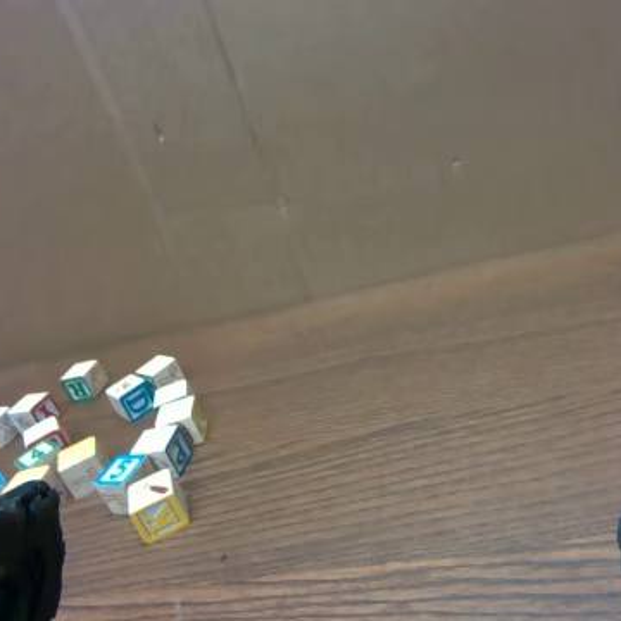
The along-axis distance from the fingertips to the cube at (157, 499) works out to 207mm.
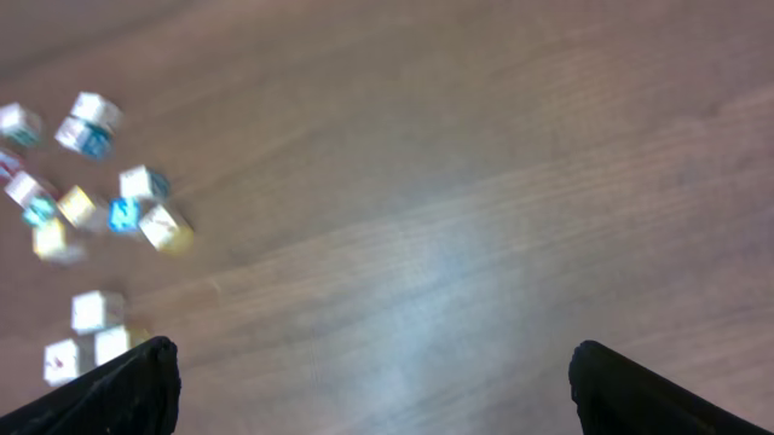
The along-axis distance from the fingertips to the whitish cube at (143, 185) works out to 304mm.
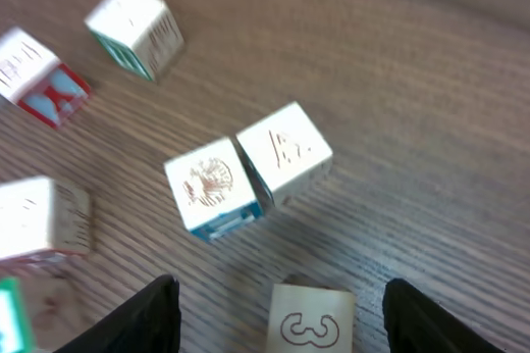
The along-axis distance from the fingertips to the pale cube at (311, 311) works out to 14mm.
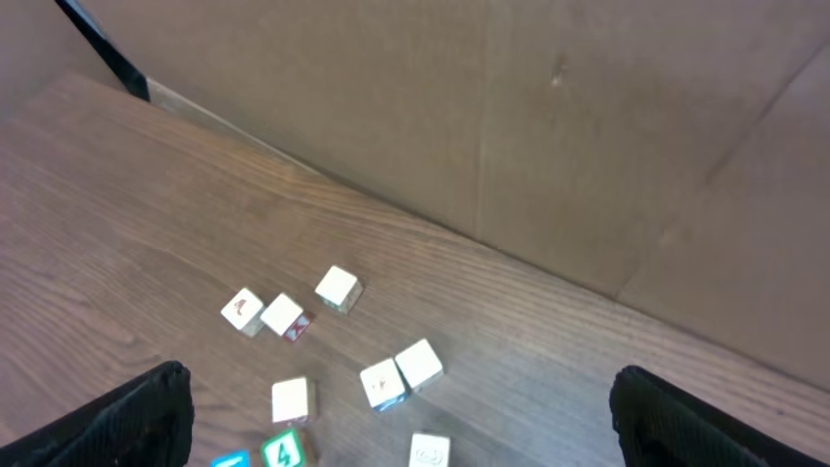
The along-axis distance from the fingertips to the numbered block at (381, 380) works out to 197mm.
